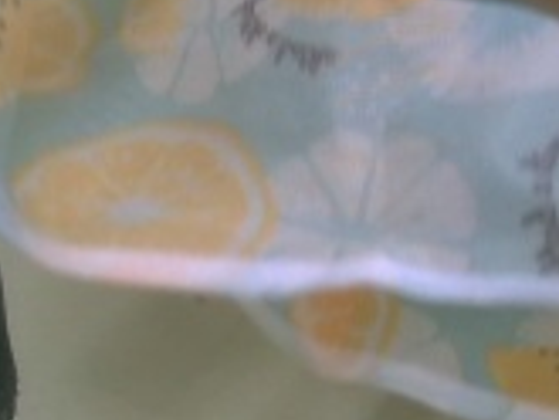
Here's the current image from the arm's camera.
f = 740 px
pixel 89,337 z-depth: 0.209 meters
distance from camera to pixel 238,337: 0.217 meters
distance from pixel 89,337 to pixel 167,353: 0.023 meters
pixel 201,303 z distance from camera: 0.220 meters
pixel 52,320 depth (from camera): 0.210 meters
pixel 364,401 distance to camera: 0.212 meters
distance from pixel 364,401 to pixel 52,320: 0.093 meters
